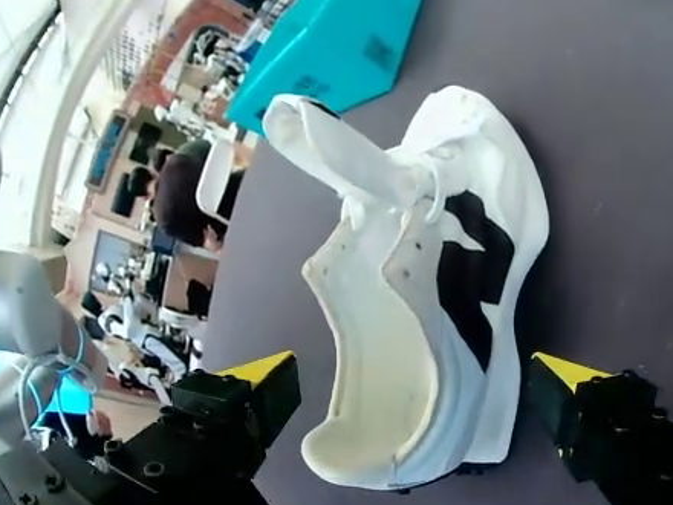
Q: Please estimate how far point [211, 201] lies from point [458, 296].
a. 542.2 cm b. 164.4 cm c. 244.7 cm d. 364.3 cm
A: b.
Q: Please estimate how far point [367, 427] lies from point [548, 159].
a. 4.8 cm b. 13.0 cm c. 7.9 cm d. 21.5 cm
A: d.
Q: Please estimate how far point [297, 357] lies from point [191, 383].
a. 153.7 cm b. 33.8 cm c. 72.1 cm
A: b.
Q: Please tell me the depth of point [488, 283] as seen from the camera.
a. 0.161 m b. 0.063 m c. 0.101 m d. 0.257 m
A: a.
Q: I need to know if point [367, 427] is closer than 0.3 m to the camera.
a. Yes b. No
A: a.
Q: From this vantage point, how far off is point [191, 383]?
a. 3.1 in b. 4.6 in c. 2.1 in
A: a.
